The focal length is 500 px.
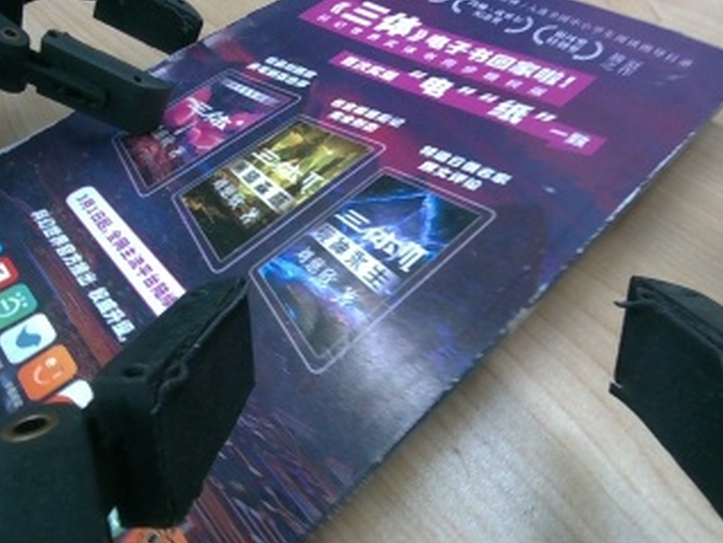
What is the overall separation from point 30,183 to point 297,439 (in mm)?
140

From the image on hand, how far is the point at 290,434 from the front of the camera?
119 millimetres

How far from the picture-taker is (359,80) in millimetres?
195

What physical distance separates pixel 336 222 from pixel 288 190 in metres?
0.02

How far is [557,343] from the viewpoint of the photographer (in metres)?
0.15

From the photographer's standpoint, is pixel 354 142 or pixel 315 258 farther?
pixel 354 142

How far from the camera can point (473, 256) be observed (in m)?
0.14

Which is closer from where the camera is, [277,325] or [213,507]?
[213,507]

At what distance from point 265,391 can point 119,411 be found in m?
0.06

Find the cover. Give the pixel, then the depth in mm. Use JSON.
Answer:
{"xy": [368, 204], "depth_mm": 157}

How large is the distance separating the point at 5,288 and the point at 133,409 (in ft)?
0.40

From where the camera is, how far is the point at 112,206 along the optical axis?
6.73 inches

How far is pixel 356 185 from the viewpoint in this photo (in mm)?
163

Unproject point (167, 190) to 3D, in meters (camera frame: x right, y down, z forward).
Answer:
(-0.065, -0.028, 0.172)

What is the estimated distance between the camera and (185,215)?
0.540ft

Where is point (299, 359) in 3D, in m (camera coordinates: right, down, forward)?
(-0.016, 0.023, 0.130)

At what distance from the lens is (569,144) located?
160mm
